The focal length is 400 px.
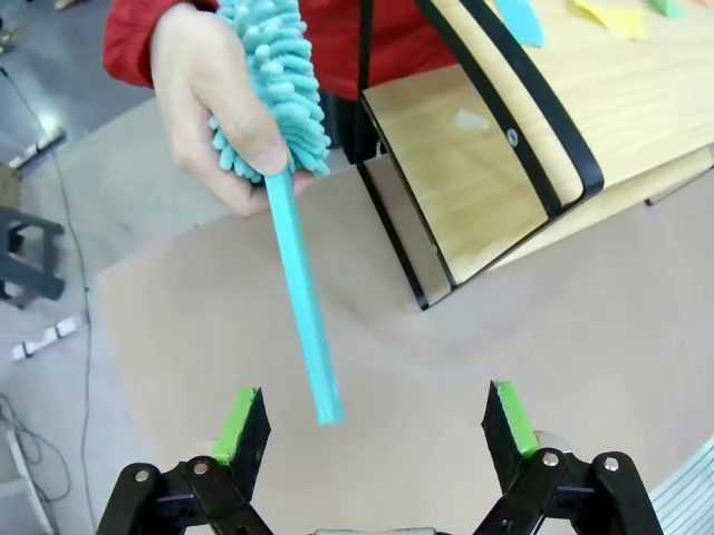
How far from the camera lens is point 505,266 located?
48.8cm

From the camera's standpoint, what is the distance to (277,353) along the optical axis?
18.18 inches

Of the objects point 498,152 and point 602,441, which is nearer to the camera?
point 498,152

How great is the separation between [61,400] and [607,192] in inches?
72.46

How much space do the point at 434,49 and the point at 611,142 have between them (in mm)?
453

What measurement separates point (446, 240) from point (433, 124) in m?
0.110

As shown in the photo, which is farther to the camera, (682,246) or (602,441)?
(682,246)

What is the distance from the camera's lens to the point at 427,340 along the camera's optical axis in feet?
1.537

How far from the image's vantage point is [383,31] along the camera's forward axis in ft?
1.563

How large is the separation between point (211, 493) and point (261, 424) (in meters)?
0.047

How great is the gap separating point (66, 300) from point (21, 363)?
401mm

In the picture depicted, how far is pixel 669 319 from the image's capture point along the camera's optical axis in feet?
1.566

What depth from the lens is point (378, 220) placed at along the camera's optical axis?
0.498m

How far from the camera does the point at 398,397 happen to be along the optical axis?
0.454 metres

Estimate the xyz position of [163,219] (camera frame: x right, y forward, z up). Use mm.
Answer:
(-782, 1449, 219)

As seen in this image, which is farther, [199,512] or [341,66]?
[341,66]

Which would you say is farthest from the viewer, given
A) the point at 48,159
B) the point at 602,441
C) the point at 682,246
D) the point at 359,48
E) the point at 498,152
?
the point at 48,159

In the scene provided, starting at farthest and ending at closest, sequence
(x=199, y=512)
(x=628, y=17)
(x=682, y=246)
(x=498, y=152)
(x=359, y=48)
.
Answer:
1. (x=682, y=246)
2. (x=498, y=152)
3. (x=359, y=48)
4. (x=628, y=17)
5. (x=199, y=512)

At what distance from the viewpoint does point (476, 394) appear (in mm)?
456

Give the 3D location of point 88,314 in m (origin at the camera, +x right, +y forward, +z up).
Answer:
(-1.098, 1.358, -0.160)

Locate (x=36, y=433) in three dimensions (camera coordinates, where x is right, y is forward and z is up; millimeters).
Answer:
(-1412, 1236, -685)

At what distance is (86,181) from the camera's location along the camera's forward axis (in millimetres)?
1490

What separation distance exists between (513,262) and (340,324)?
23.0cm
